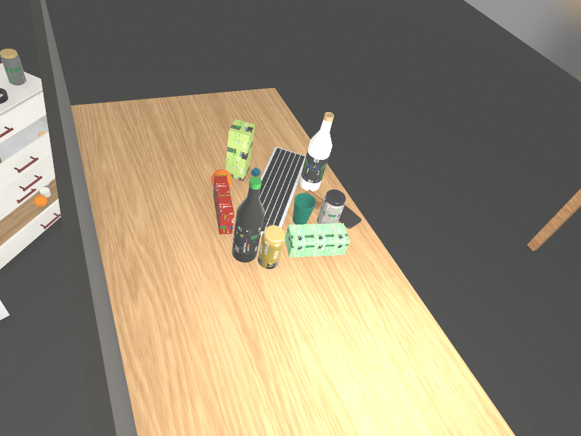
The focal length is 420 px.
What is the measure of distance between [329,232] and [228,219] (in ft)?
1.017

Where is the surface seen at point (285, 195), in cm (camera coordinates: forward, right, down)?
(145.1, -1.6, -7.9)

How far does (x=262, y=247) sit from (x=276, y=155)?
1.634 feet

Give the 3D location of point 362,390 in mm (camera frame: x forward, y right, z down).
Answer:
(1063, 180, 434)

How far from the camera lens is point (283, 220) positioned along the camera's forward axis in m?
1.378

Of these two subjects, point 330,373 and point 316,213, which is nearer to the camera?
point 330,373

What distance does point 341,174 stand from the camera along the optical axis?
9.638 ft

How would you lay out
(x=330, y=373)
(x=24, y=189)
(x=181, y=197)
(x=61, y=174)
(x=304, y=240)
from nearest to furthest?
(x=61, y=174) < (x=330, y=373) < (x=304, y=240) < (x=181, y=197) < (x=24, y=189)

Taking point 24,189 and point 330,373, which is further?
point 24,189

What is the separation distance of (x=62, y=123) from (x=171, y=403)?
0.650 metres

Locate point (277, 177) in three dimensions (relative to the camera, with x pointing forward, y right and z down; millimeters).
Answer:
(1502, -48, -143)

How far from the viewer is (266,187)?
4.787ft

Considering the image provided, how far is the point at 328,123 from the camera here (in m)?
1.321

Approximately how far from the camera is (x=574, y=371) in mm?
2213

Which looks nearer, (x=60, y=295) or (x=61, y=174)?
(x=61, y=174)

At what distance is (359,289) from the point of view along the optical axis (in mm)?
1266

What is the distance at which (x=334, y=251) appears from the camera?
4.318 feet

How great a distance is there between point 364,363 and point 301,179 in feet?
2.203

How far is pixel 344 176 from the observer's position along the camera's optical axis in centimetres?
292.8

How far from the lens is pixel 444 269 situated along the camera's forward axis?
252.4 centimetres

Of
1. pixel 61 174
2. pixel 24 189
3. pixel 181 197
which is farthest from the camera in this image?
pixel 24 189

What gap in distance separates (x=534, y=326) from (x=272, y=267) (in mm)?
1860

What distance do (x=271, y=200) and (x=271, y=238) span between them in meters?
0.284
